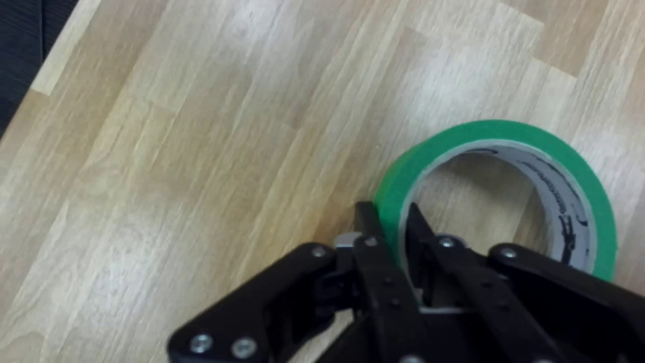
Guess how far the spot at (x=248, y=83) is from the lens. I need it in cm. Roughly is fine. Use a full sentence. The distance from the camera to the spot at (x=248, y=83) is 18 cm.
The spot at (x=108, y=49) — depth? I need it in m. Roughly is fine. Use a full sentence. The camera sees the spot at (x=108, y=49) at a depth of 0.17 m.
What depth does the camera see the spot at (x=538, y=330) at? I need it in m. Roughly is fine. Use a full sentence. The depth of the spot at (x=538, y=330) is 0.08 m.
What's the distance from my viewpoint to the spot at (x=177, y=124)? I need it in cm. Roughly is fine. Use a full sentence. In camera coordinates, the spot at (x=177, y=124) has a depth of 17 cm.
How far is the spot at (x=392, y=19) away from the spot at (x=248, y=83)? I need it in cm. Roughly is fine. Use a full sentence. The 3D distance between the spot at (x=392, y=19) and the spot at (x=248, y=83) comes to 8 cm.
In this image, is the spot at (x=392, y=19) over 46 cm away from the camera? No.
